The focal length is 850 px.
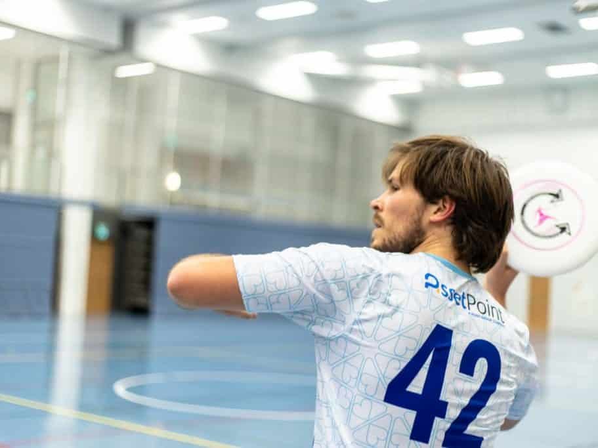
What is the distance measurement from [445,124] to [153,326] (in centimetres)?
1681

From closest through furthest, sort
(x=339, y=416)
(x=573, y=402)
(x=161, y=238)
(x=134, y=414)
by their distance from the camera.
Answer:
(x=339, y=416)
(x=134, y=414)
(x=573, y=402)
(x=161, y=238)

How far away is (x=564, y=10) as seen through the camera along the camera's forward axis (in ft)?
70.3

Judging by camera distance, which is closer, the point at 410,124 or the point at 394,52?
the point at 394,52

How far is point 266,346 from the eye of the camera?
58.2 feet

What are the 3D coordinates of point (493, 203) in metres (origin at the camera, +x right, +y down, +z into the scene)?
(0.50, -0.05, 2.18)

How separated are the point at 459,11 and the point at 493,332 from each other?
2105 centimetres

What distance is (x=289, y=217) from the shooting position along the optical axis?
30.0 m

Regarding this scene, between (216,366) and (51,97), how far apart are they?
41.3 ft

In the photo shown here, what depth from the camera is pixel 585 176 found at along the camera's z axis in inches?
126

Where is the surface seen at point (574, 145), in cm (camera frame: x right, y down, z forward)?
(987, -282, 3026)

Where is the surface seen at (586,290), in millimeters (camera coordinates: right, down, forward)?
(10101, 2329, 29676)

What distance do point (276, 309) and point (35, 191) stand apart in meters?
21.3

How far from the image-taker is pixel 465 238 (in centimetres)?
222

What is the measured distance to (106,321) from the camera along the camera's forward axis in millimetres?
21341

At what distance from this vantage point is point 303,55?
28.0m

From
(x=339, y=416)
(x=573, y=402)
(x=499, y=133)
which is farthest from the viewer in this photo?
(x=499, y=133)

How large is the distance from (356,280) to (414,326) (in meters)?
0.18

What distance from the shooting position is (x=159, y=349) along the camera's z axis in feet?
51.0

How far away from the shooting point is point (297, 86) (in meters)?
29.8

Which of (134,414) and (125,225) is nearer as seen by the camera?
(134,414)

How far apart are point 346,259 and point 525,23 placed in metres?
22.4

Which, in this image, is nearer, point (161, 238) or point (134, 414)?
point (134, 414)
